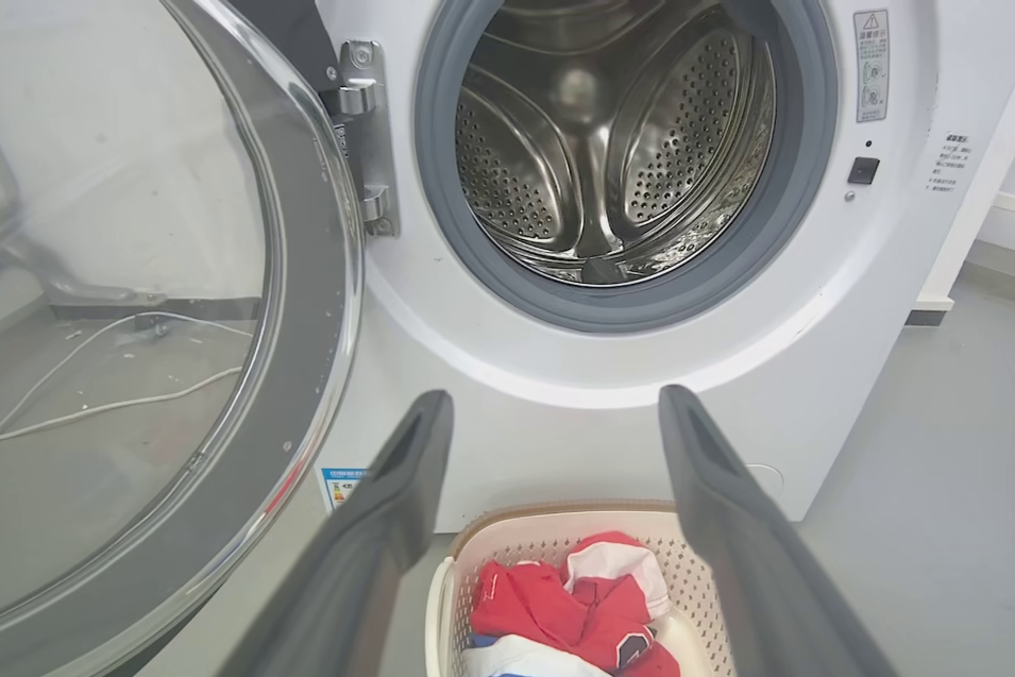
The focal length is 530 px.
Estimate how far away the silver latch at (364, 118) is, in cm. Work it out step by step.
Physical size ≈ 14.0 cm
Endpoints: (357, 41), (375, 233)
Apparent size = √((375 - 357)² + (233 - 41)²) = 193 px
Depth = focal length × physical size / apparent size = 530 × 14.0 / 193 = 38.4 cm
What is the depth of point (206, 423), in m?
0.30
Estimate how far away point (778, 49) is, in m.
0.40
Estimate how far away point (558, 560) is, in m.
0.57
